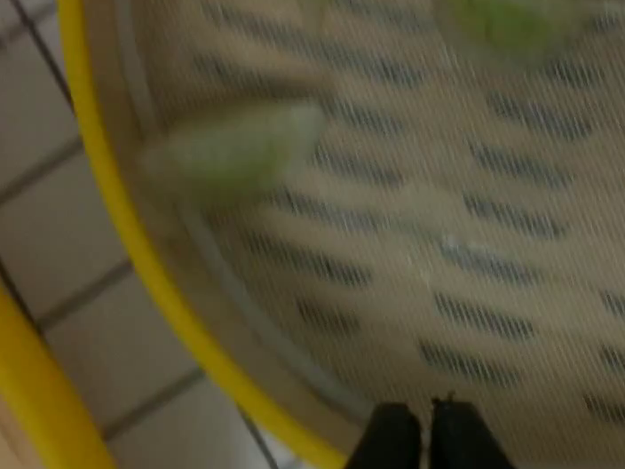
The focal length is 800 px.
Operator: From the camera, how far is the spot at (350, 288)?
Robot: around 21.8 centimetres
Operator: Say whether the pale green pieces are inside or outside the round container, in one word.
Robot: Inside
Operator: Compute the depth of the spot at (391, 116) in camera coordinates.
Robot: around 21.8 centimetres
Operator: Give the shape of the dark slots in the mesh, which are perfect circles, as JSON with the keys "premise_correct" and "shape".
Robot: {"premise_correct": false, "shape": "elongated strips"}
Operator: For the spot at (389, 436) and the green dumpling near (236, 150), whose distance to the camera is larger?
Robot: the green dumpling near (236, 150)
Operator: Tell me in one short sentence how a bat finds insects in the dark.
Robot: It uses echolocation, listening for the echoes of its calls.
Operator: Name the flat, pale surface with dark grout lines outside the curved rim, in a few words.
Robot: white tiles
Operator: What's the camera depth reading for the spot at (54, 365)?
Robot: around 20.4 centimetres
